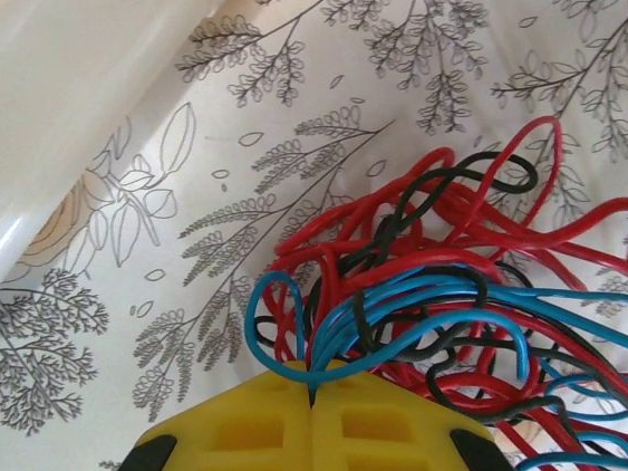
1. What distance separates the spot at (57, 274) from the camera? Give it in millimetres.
Maybe 123 millimetres.
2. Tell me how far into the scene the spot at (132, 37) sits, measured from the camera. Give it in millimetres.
The spot at (132, 37) sits about 87 millimetres away.
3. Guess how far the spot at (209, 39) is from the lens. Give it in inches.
That's 4.7 inches.
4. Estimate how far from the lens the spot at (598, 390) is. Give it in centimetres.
Estimated at 13.1 centimetres.
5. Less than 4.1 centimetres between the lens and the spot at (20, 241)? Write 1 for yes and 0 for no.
0
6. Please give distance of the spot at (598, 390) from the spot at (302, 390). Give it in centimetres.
Approximately 10.4 centimetres.
